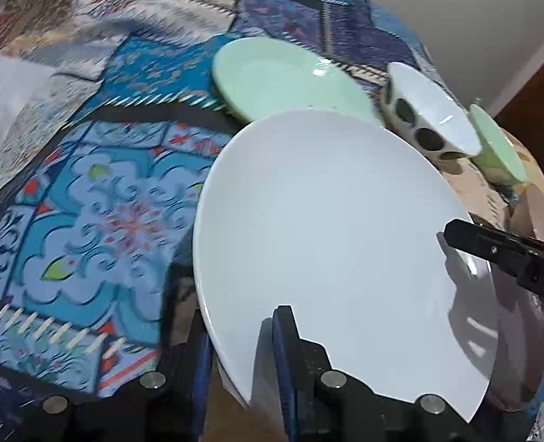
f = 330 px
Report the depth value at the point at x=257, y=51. Its depth is about 31.7 cm.
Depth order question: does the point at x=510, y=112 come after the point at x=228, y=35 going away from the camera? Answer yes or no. yes
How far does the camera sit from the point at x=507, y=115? 184.0 cm, roughly.
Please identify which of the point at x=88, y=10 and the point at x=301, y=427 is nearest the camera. That's the point at x=301, y=427.
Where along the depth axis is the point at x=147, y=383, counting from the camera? Roughly 7.3 cm.
